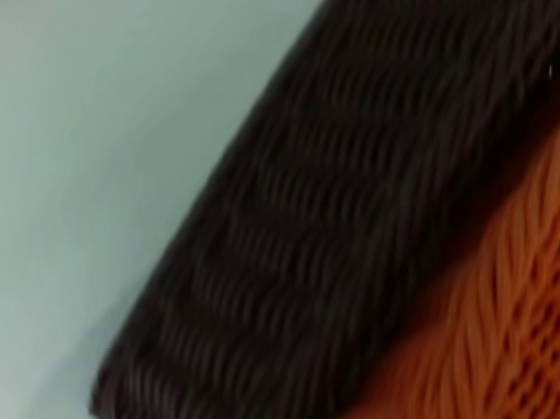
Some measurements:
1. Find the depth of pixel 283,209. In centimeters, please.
Approximately 27.8 centimeters.
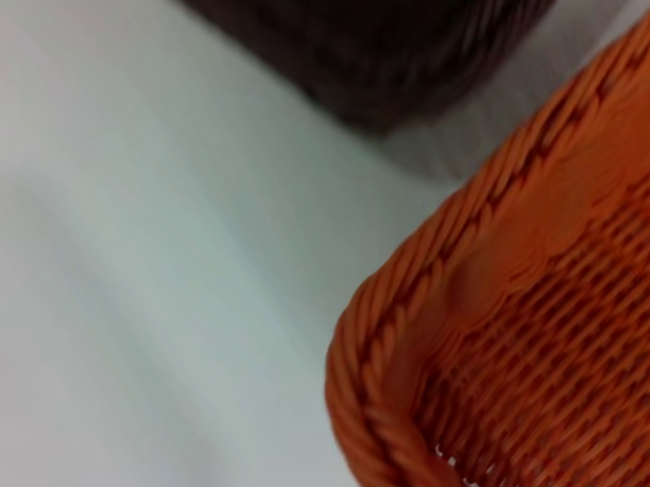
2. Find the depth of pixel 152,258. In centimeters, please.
Approximately 27.7 centimeters.
